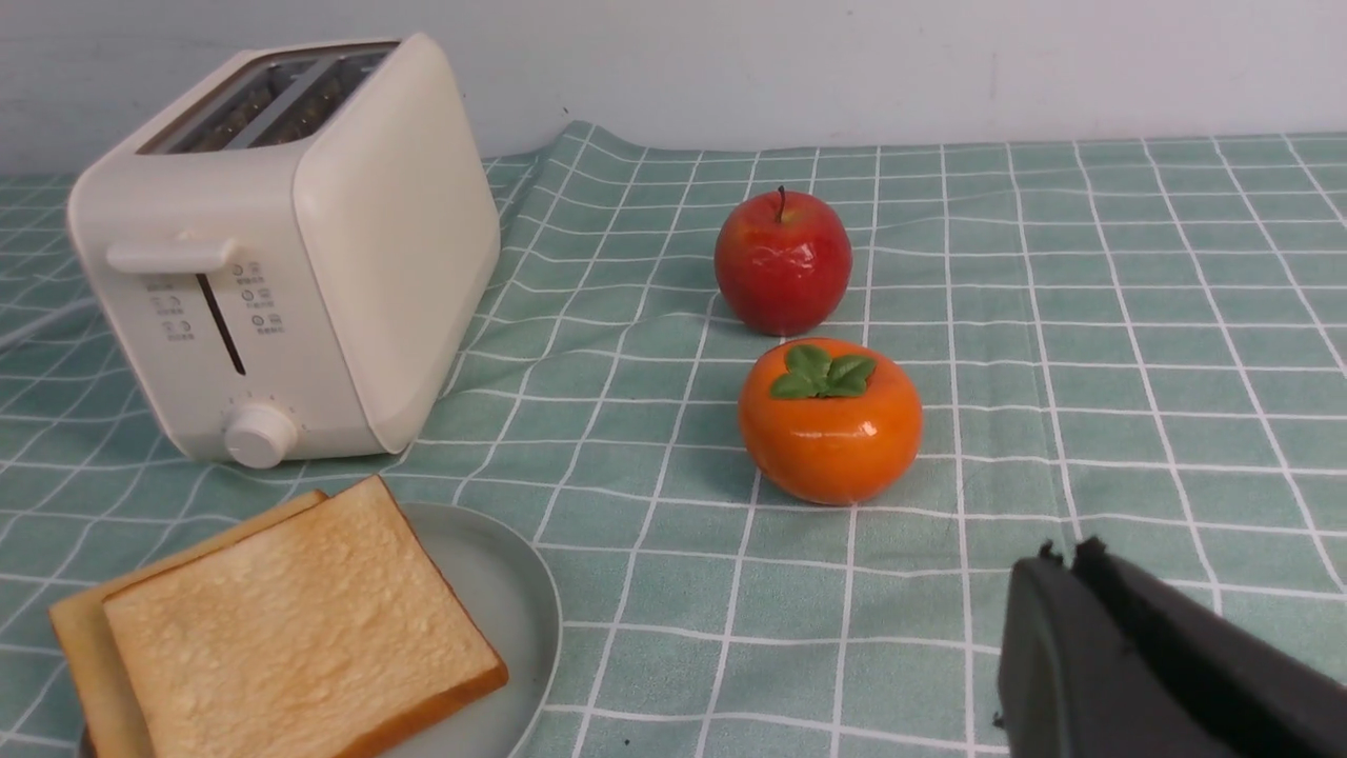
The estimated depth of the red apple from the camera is 52.1 cm.
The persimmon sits 41.7 cm from the camera.
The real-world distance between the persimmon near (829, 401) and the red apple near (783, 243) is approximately 13.5 cm.
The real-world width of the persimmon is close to 8.3 cm.
